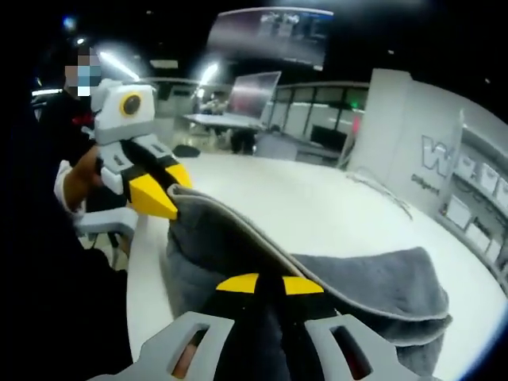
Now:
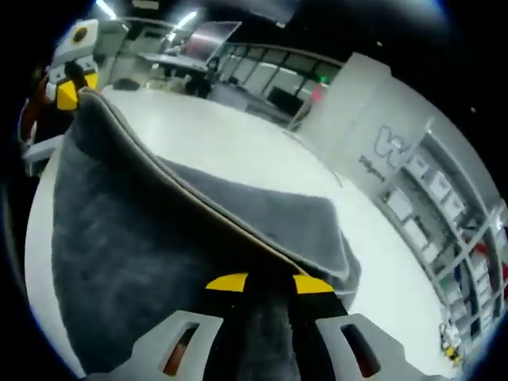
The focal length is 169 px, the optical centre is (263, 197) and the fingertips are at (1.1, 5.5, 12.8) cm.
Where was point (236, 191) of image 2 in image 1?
[355, 267]
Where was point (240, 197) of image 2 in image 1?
[360, 272]
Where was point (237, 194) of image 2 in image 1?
[357, 270]
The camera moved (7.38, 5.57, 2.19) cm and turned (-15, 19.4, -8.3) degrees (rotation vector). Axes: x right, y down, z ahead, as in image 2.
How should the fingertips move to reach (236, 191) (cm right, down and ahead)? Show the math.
Match in image 1: (355, 267)
Lens distortion: too large to triangulate
Depth ≈ 19.3 cm
Right of the camera = (x - centre x) · depth / focal length = (236 - 263) · 19.3 / 169 = -3.1 cm
Down from the camera = (y - centre y) · depth / focal length = (191 - 197) · 19.3 / 169 = -0.7 cm
From the fingertips = (right, down, depth) - fingertips = (-3.1, -0.7, 19.3) - (1.1, 5.5, 12.8) = (-4.2, -6.2, 6.5) cm
Would closing now pinch that exact spot? no
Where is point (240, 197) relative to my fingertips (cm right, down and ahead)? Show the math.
Match in image 1: (360, 272)
Lens distortion: too large to triangulate
Depth ≈ 18.8 cm
Right of the camera = (x - centre x) · depth / focal length = (240 - 263) · 18.8 / 169 = -2.6 cm
Down from the camera = (y - centre y) · depth / focal length = (197 - 197) · 18.8 / 169 = 0.0 cm
From the fingertips = (right, down, depth) - fingertips = (-2.6, 0.0, 18.8) - (1.1, 5.5, 12.8) = (-3.7, -5.5, 6.0) cm
Would closing now pinch that exact spot? no
